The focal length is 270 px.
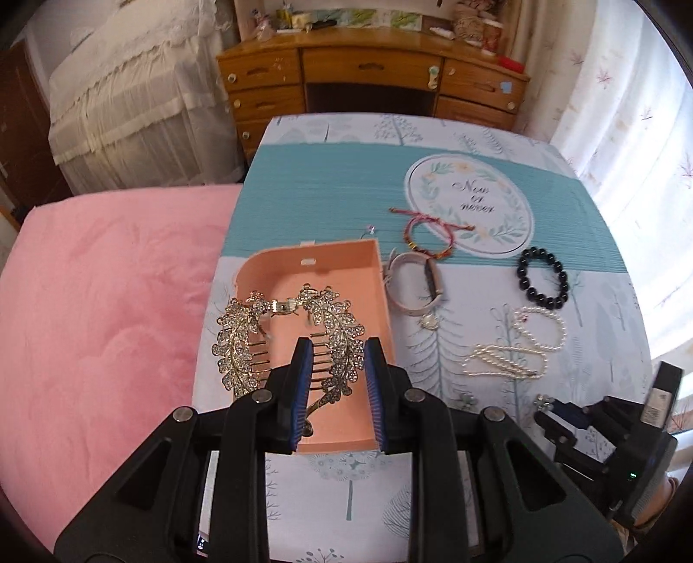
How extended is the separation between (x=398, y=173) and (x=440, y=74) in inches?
29.20

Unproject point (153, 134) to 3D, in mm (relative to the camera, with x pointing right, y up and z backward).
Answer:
(-893, 668, -913)

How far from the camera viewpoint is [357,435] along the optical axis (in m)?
0.208

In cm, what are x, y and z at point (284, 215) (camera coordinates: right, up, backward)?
(-7.2, 7.5, -34.0)

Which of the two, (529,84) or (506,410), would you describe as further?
(529,84)

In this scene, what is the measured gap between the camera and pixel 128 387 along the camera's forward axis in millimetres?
336

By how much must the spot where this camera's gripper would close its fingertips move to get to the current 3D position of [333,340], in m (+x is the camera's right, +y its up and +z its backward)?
(-0.003, -0.002, -0.013)

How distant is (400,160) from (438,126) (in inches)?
6.70

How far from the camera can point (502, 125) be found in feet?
2.778

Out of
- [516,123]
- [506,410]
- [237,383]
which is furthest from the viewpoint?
[516,123]

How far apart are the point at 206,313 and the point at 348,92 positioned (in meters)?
0.973

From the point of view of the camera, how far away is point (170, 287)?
43.2 centimetres

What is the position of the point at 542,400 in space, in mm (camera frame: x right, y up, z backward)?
(228, -143, -207)

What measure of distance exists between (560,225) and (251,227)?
49.1cm

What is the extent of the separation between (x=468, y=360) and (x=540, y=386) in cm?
10.5

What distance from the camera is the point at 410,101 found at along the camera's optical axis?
86.4 cm

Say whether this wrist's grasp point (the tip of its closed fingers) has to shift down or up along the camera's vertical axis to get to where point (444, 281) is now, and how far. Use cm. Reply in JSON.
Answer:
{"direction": "up", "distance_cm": 2.5}

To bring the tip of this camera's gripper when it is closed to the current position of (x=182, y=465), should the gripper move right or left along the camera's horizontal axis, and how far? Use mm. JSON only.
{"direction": "left", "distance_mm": 40}

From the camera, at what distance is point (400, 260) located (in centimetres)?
29.6

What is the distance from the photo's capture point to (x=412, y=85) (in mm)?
797

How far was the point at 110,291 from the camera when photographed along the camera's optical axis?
432mm

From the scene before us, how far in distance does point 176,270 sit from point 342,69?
879 millimetres

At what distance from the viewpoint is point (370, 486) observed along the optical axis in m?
0.183

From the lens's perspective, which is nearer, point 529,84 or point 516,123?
point 529,84

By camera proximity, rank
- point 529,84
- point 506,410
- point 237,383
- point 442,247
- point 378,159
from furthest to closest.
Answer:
point 529,84
point 378,159
point 442,247
point 506,410
point 237,383

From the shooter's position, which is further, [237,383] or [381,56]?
[381,56]

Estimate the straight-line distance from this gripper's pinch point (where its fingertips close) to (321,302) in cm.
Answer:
2.8
